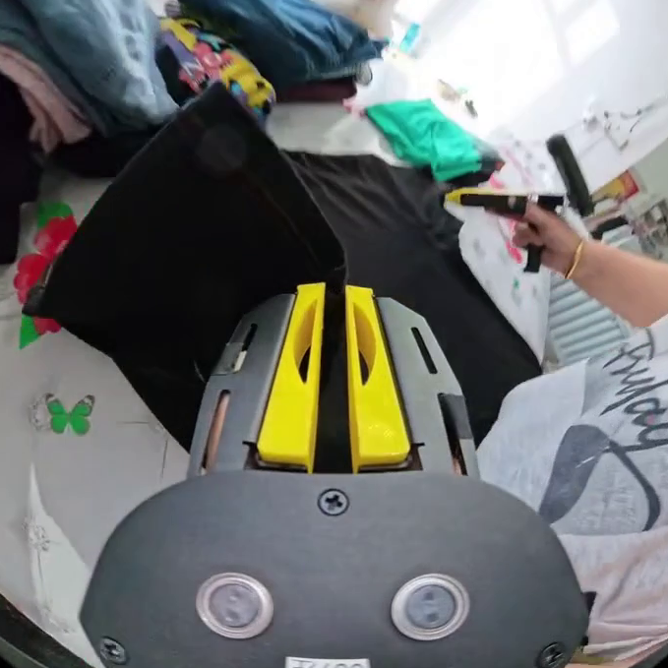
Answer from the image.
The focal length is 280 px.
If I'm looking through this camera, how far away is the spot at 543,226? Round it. approximately 10 inches
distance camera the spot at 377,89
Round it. approximately 28 inches
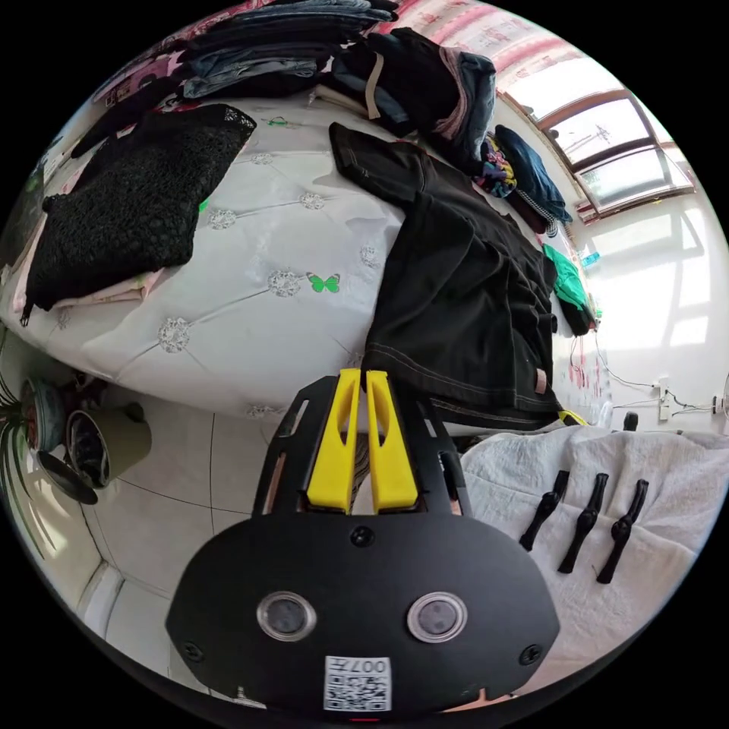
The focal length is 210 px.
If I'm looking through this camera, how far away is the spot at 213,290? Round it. approximately 7 inches
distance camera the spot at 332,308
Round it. approximately 10 inches
